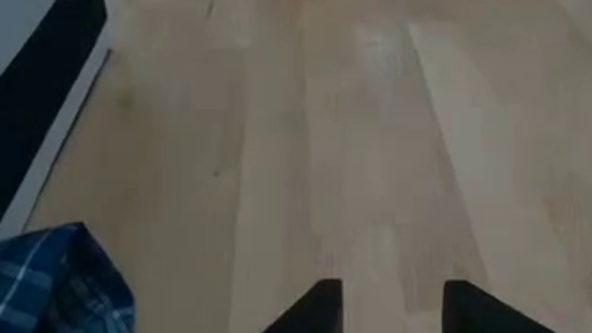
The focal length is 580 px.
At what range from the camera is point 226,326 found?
0.904 feet

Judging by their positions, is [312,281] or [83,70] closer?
[312,281]

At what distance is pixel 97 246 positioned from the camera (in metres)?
0.27

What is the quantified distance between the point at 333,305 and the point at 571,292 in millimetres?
210

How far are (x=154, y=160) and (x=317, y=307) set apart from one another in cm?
31.5

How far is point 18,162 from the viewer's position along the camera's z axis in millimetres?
341

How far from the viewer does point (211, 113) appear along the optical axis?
424 mm

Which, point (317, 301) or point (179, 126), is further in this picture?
point (179, 126)

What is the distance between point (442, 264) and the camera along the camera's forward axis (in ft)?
0.93

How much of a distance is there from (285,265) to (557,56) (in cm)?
26.2

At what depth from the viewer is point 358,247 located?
0.30 metres

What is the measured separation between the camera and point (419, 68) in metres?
0.43

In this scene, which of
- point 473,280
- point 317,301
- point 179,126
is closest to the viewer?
point 317,301

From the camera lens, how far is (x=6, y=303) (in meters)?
0.24

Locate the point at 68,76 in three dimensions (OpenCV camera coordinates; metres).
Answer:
(-0.155, -0.061, 0.417)

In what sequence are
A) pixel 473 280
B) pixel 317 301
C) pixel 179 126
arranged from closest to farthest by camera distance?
pixel 317 301
pixel 473 280
pixel 179 126

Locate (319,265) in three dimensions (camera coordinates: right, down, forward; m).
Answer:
(0.012, 0.051, 0.296)

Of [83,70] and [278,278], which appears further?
[83,70]

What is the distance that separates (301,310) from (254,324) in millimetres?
193

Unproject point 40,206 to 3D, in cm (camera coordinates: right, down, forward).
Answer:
(-15.6, 2.5, 36.7)

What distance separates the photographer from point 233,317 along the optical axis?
279 mm

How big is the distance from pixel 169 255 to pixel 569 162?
0.23 m

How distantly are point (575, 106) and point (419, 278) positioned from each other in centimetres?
17.6
